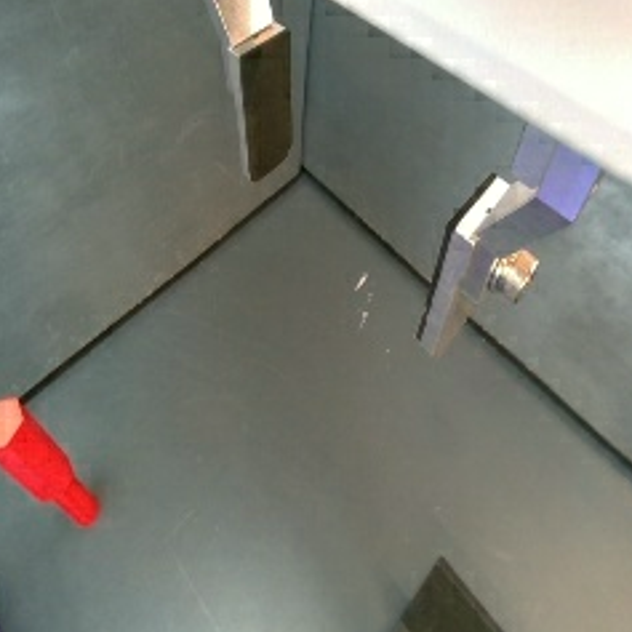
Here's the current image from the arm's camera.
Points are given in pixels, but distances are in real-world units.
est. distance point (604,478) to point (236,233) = 33.7 cm.
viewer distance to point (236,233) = 40.5 cm.
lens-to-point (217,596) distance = 25.9 cm.
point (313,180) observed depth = 44.2 cm.
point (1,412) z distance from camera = 20.6 cm.
